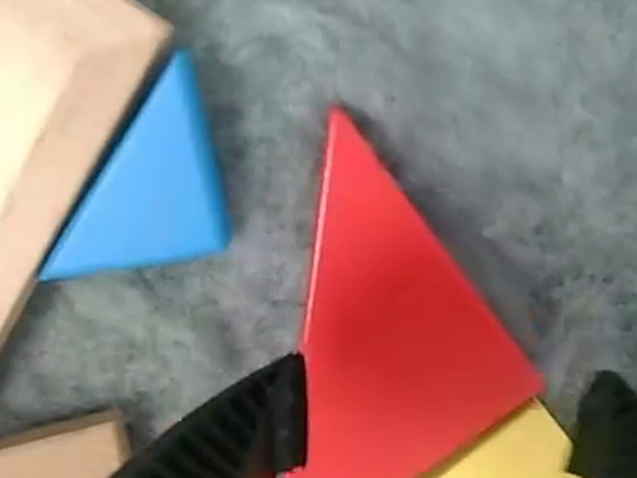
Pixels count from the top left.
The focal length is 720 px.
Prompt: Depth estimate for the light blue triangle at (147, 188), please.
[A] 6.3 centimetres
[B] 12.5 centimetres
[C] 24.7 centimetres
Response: B

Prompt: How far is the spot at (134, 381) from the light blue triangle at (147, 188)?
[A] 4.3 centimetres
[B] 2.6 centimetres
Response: A

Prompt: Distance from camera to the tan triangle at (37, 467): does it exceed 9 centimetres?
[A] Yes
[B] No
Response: A

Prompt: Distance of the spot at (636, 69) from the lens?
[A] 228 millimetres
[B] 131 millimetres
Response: B

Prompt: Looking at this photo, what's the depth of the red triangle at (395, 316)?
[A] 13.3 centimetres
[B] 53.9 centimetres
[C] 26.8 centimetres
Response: A

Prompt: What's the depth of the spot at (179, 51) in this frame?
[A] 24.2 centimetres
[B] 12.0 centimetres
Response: B

